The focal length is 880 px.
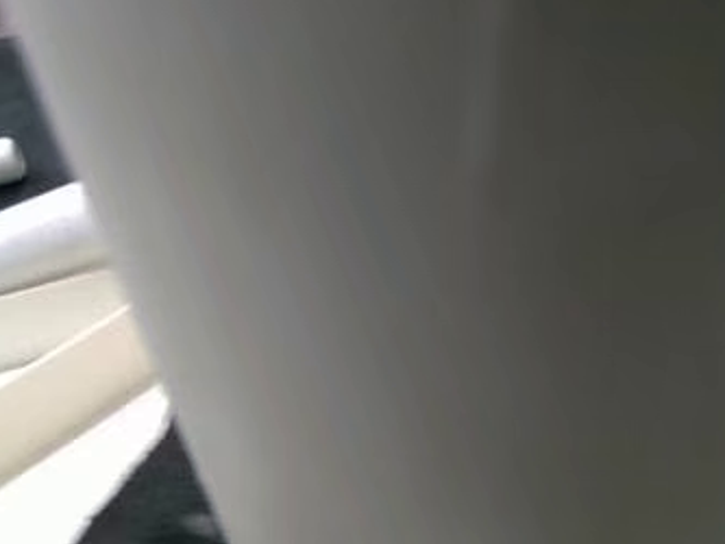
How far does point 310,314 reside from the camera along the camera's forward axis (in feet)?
0.164

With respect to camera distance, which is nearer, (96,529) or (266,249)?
(266,249)

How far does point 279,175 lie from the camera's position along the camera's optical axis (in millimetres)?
46

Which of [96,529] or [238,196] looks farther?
[96,529]

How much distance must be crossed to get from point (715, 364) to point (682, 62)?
0.017 meters

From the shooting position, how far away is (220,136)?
46 millimetres

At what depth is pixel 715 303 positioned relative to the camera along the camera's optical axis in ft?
0.145

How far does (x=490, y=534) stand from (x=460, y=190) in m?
0.023

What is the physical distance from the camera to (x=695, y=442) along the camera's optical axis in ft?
0.159

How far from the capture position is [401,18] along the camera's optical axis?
4.0cm

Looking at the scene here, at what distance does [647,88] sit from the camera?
0.040 m

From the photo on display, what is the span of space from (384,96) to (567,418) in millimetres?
21

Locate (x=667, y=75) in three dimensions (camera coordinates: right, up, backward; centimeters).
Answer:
(1.4, 0.9, -3.9)

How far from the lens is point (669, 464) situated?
0.049 meters

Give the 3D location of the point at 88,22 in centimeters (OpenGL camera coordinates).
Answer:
(-1.4, 1.3, -4.7)

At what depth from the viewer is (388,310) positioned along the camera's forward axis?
48 millimetres

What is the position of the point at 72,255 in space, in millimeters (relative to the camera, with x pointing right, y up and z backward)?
(-103, 6, -322)
